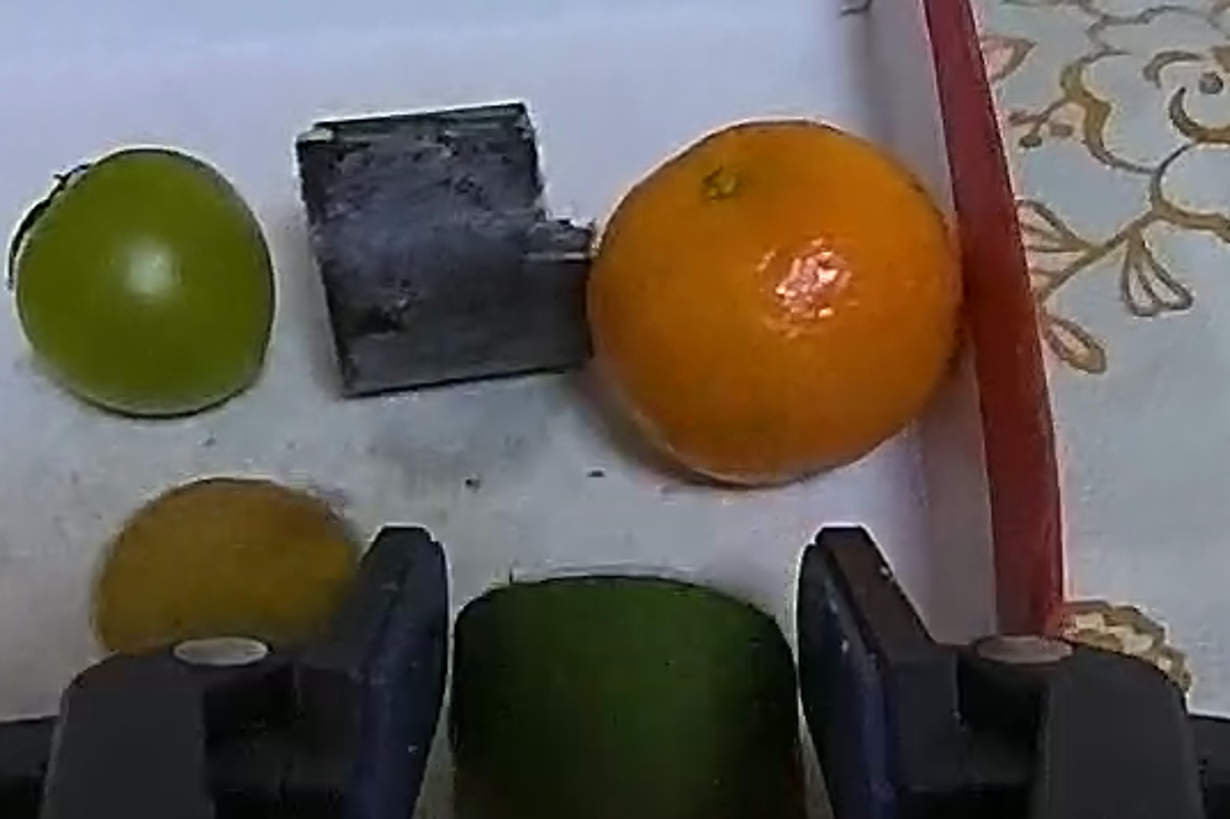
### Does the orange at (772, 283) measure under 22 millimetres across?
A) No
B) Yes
A) No

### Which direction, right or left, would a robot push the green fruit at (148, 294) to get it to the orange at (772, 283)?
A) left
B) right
B) right

